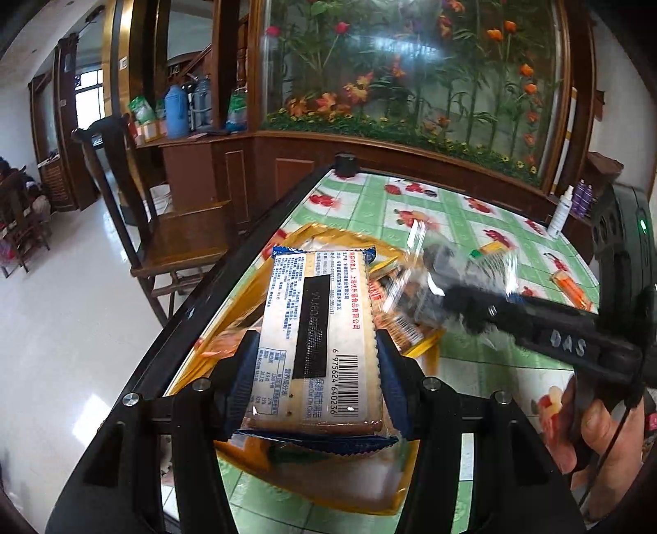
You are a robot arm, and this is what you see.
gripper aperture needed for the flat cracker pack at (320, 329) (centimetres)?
It measures about 5.1 centimetres.
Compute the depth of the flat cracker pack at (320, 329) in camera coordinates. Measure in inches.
Looks like 4.4 inches.
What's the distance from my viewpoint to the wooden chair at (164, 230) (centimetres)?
Looks like 89.1 centimetres.
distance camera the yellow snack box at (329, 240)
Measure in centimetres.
Its depth is about 33.8 centimetres.
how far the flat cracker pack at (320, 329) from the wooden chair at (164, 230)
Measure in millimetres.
It's about 1011 millimetres.
